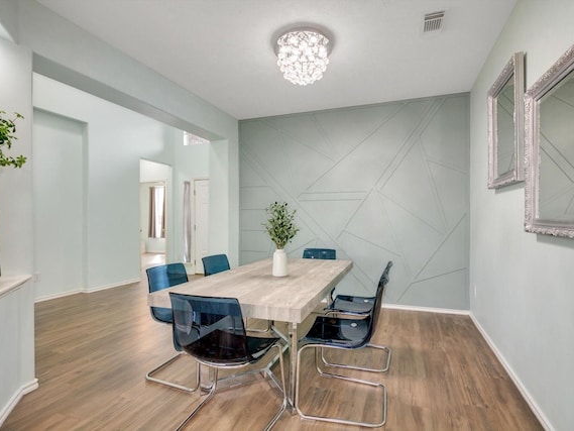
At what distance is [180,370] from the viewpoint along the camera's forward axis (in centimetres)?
256

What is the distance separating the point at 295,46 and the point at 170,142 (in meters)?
5.03

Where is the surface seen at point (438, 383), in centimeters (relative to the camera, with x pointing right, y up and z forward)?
(114, -125, 229)

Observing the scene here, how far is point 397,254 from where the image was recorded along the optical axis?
4.18 metres

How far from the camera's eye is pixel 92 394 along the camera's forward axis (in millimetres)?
2240

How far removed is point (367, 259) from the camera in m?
4.34

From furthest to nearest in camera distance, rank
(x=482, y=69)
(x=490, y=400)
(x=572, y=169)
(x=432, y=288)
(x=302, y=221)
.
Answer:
(x=302, y=221) → (x=432, y=288) → (x=482, y=69) → (x=490, y=400) → (x=572, y=169)

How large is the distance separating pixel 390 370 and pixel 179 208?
5.88 metres

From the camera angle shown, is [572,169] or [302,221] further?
[302,221]

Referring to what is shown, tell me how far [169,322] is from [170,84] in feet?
8.90

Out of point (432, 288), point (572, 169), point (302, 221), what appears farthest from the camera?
point (302, 221)

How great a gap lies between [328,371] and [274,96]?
10.9 ft

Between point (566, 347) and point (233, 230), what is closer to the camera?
point (566, 347)

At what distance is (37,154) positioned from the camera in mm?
4667

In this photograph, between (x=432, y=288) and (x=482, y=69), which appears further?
(x=432, y=288)

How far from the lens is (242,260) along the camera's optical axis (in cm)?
517

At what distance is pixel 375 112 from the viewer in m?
4.31

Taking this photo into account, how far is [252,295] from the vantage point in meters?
1.97

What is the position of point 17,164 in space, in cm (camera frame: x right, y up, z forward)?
(-175, 33, 210)

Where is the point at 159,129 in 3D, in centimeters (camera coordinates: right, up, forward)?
(-261, 177, 655)

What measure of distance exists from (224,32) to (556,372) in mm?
3361

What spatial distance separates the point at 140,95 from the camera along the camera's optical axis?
3.29m

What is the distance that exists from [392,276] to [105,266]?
15.4 ft
